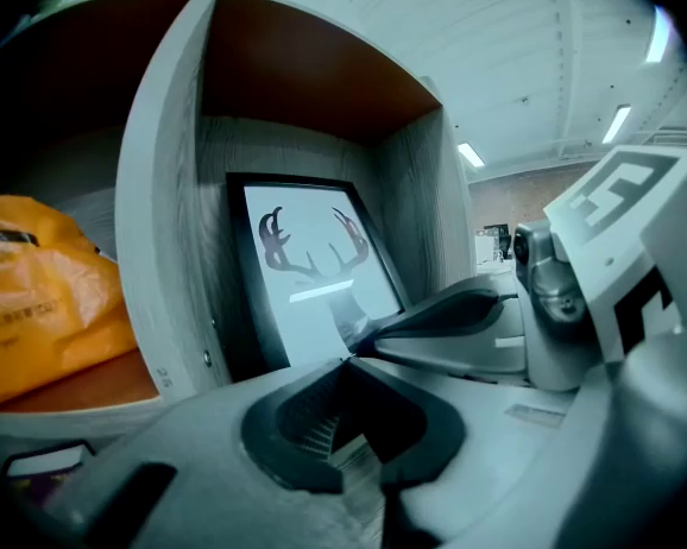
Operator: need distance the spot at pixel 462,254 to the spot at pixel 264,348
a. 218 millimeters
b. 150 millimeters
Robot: a.
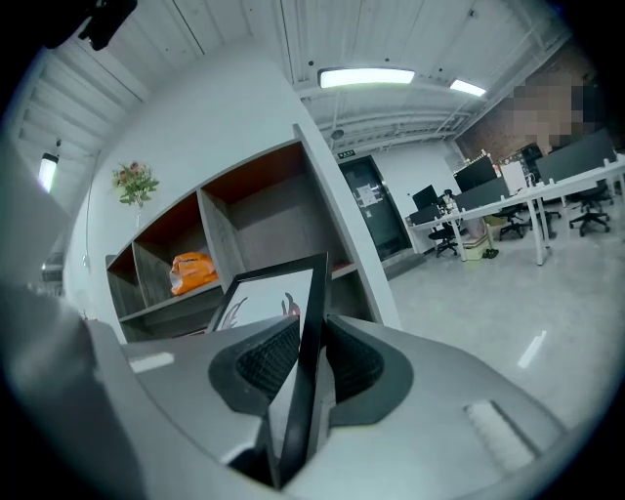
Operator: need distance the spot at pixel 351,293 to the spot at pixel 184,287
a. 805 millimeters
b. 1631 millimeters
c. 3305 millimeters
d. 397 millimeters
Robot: d.
